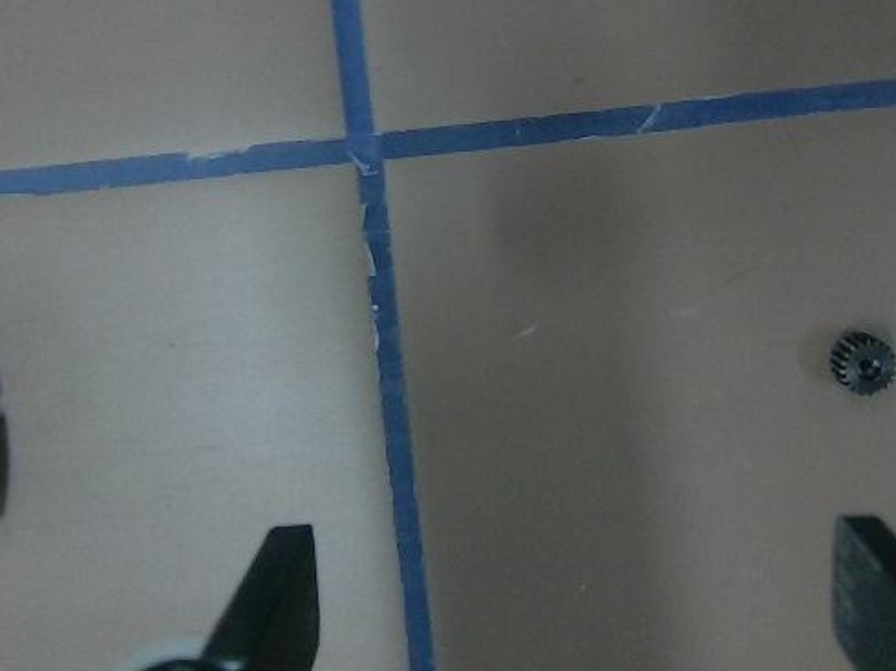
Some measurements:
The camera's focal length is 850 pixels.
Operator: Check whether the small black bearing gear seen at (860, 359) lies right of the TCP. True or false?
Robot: True
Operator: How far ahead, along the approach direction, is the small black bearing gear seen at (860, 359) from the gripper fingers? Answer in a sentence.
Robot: The approach-axis offset between the TCP and the small black bearing gear seen at (860, 359) is 6.2 inches.
